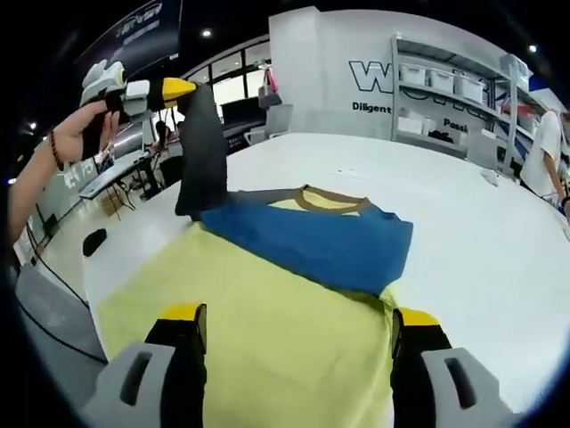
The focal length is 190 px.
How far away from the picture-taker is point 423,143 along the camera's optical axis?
150.6 centimetres

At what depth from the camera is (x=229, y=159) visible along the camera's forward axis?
66.6 centimetres

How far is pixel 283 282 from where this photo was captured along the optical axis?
0.20 metres

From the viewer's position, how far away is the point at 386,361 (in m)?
0.11

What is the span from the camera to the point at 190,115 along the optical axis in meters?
0.19

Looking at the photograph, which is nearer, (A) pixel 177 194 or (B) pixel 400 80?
(A) pixel 177 194

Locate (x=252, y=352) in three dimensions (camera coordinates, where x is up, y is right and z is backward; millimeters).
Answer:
(-114, -38, -134)

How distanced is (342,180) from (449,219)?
25.1 cm

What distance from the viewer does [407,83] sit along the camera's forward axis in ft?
4.04

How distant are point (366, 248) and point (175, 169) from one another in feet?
8.74

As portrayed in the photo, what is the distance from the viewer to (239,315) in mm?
167

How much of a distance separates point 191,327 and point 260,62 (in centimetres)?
396.0

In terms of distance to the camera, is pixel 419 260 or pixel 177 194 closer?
pixel 419 260

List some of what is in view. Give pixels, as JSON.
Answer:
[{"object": "white table", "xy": [481, 231]}]

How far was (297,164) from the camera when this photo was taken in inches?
20.71

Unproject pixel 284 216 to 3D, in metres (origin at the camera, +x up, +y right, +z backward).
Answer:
(0.011, -0.018, -0.299)

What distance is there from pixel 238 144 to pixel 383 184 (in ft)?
7.08

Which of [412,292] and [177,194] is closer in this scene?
[412,292]
